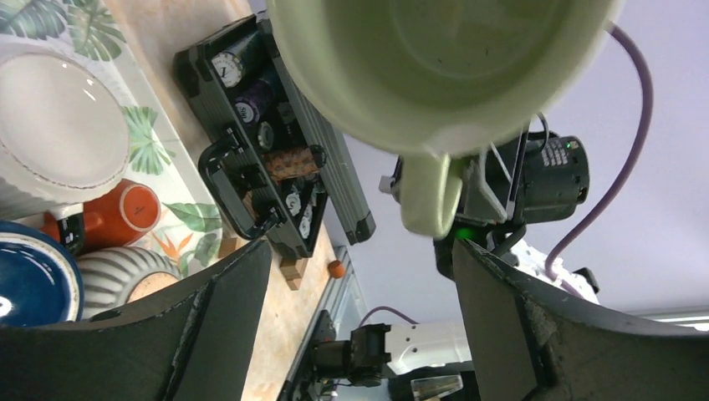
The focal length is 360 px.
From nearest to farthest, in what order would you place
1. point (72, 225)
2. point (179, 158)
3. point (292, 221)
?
point (72, 225) < point (179, 158) < point (292, 221)

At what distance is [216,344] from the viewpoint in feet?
0.305

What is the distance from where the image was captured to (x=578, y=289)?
40.6 cm

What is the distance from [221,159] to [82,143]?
22.6cm

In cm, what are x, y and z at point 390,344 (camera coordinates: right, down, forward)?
(4.6, 22.4, 55.9)

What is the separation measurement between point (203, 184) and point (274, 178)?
10.4 centimetres

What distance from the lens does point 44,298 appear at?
0.179m

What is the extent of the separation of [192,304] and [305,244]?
48.1 centimetres

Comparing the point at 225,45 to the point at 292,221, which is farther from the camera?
the point at 292,221

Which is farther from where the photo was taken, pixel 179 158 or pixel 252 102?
pixel 252 102

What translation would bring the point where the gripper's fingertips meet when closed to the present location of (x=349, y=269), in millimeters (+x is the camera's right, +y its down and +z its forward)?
(-28, 152, 752)

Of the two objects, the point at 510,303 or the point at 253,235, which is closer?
the point at 510,303

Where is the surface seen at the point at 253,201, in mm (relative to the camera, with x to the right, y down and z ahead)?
(-145, 2, 490)

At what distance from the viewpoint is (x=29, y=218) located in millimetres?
192

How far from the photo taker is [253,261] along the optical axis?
124 millimetres

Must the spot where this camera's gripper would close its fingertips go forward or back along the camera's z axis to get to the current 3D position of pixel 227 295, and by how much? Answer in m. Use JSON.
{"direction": "back", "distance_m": 0.049}

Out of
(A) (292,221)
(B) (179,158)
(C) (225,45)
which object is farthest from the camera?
(A) (292,221)

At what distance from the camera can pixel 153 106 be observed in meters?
0.368

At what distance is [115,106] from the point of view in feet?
0.727

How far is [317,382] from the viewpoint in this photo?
1.985ft

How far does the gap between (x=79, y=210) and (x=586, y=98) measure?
0.758 metres

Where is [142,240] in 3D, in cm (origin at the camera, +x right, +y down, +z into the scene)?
(-20.6, 3.7, 33.9)

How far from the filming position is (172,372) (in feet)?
0.236

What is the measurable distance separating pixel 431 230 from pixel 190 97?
1.288 feet

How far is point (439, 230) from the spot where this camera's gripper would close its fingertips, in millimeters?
36

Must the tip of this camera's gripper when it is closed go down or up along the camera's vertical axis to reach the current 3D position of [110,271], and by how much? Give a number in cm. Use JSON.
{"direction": "down", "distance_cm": 2.7}

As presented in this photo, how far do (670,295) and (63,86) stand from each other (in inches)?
42.81
